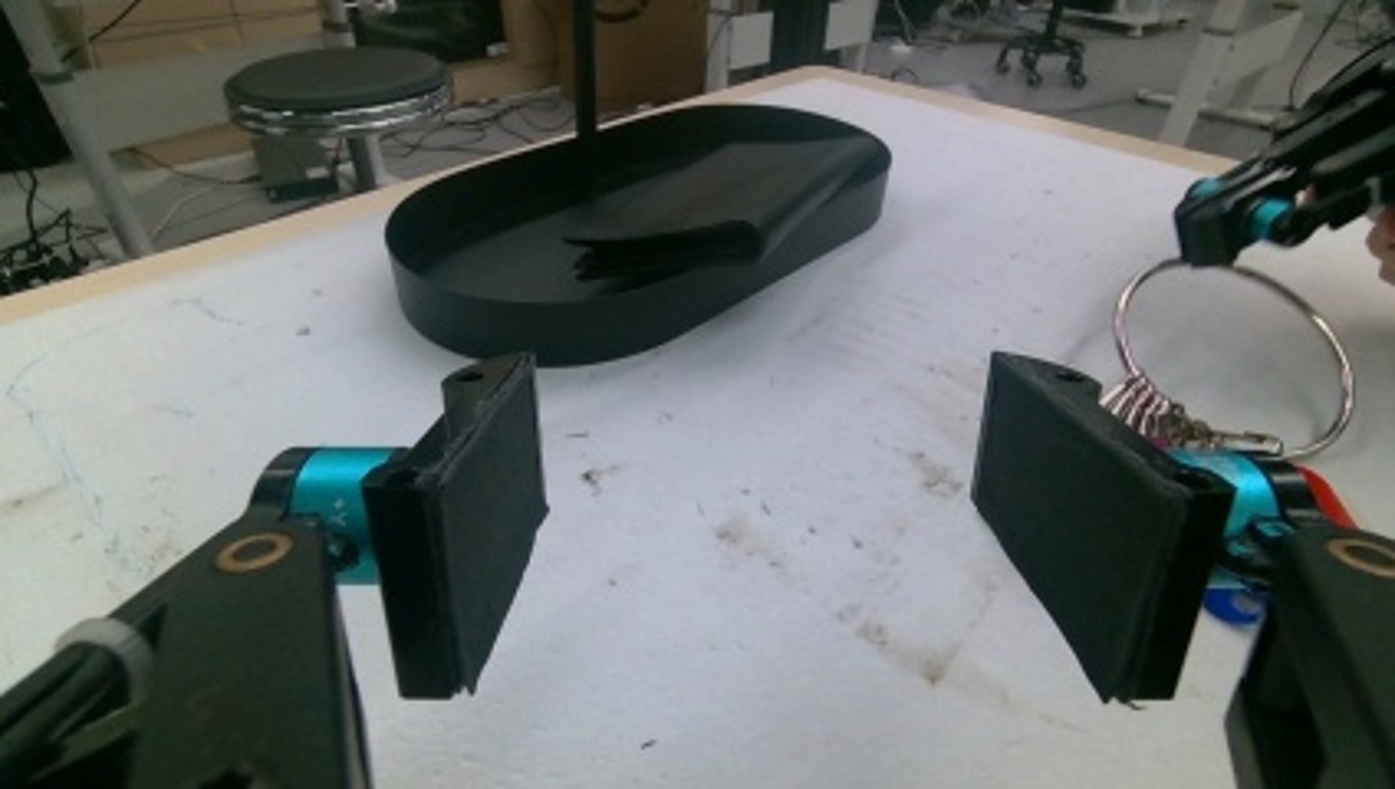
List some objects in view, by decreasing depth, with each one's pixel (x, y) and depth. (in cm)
black office chair: [1031, 47], 327.1 cm
cardboard box: [528, 64], 265.5 cm
cardboard box: [646, 50], 245.3 cm
black round stool: [353, 93], 97.8 cm
silver metal ring: [261, 119], 96.1 cm
black oval tray: [481, 258], 35.3 cm
silver metal ring: [1120, 317], 32.8 cm
black folded cloth: [738, 202], 30.2 cm

